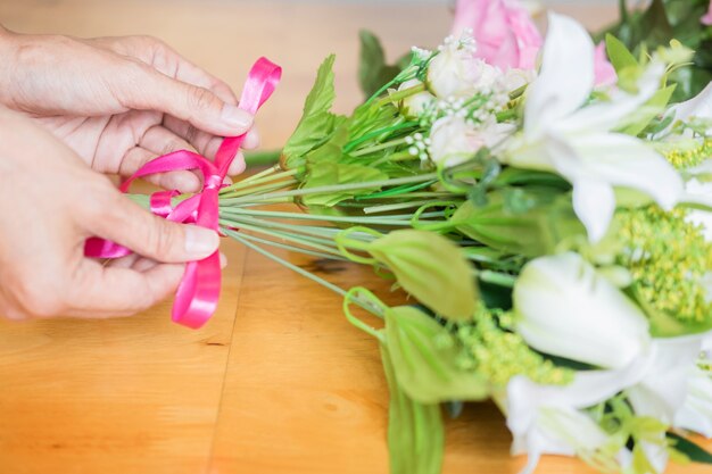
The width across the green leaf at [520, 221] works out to 3.8cm.
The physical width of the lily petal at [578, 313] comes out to 5.3cm.
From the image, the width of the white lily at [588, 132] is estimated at 12.0cm.
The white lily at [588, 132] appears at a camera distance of 73.9cm.
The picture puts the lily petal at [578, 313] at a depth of 72.0cm.
